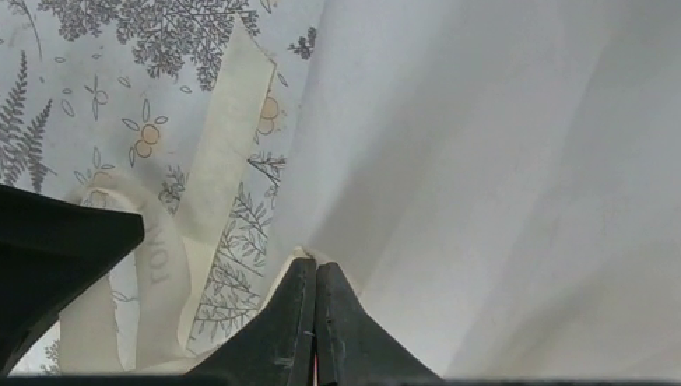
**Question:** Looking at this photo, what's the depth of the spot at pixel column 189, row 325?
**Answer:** About 29.0 cm from the camera.

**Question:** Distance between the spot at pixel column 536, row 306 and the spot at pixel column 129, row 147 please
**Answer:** Estimated: 19.4 cm.

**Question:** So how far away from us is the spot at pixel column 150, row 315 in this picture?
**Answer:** 29.5 cm.

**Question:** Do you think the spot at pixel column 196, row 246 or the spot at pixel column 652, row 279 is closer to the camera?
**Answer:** I'd say the spot at pixel column 652, row 279.

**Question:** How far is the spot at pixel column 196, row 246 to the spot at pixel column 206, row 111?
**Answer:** I get 6.4 cm.

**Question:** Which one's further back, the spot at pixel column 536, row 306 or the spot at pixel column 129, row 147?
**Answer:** Looks like the spot at pixel column 129, row 147.

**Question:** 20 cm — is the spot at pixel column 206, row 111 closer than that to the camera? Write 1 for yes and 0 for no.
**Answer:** 0

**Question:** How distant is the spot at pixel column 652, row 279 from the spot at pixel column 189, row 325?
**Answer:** That's roughly 20.0 cm.

